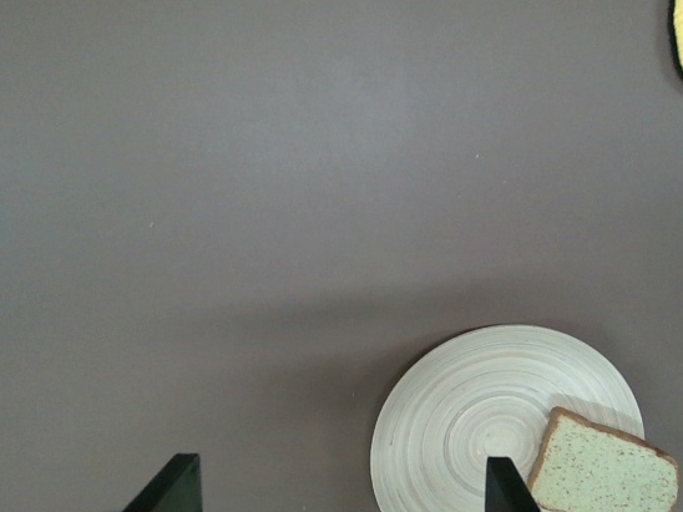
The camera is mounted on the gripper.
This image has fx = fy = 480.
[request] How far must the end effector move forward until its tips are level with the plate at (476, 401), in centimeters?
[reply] approx. 36.6 cm
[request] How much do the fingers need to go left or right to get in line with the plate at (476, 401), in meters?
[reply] right: 0.121 m
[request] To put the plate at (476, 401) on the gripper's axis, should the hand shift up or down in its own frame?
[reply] down
